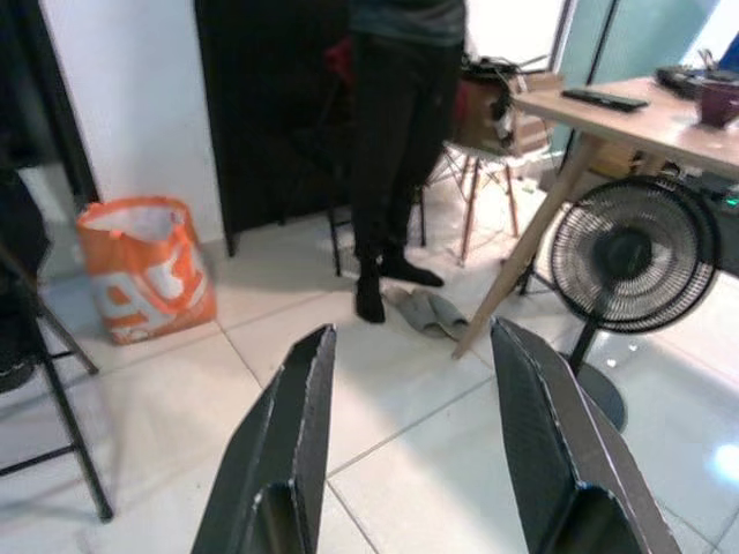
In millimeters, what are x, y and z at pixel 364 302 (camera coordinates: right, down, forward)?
(-26, 85, 1354)

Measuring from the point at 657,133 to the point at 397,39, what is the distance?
1.787 feet

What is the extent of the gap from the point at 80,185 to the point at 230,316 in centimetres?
52.0

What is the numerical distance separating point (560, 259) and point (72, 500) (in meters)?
1.067

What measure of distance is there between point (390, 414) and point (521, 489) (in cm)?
104.2

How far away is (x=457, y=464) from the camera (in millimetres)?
988

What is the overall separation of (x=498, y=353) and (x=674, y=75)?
1321 mm

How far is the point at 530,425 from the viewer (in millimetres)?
82

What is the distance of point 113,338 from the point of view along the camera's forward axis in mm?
1189

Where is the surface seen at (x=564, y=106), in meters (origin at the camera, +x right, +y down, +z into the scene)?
(0.381, -0.333, 0.937)

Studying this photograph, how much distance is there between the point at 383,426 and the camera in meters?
1.057

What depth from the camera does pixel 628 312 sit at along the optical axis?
0.958 meters

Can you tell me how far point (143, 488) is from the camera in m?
0.897

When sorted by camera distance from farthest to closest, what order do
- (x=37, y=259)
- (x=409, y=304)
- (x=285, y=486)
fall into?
1. (x=409, y=304)
2. (x=37, y=259)
3. (x=285, y=486)

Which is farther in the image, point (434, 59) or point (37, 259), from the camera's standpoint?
point (434, 59)

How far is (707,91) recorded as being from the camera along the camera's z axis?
0.866 m

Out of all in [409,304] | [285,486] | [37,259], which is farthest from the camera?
[409,304]

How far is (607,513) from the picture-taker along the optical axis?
2.58 inches

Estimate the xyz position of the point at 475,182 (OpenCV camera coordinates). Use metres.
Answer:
(0.348, -0.308, 1.607)

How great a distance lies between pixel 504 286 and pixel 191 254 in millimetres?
762

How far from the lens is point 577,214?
967 mm

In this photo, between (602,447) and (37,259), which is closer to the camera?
(602,447)

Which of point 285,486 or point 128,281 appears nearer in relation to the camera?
point 285,486
